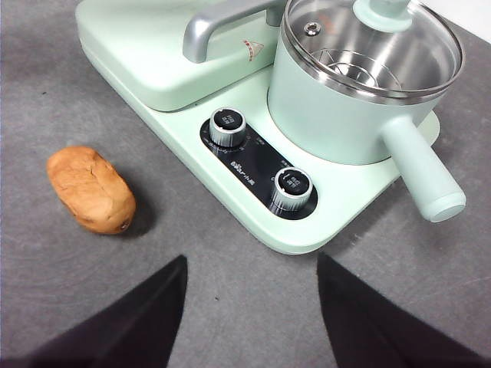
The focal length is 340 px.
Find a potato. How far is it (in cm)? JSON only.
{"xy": [87, 184], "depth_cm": 29.5}
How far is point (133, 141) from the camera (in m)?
0.383
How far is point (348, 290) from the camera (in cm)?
9.3
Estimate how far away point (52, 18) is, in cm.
48.3
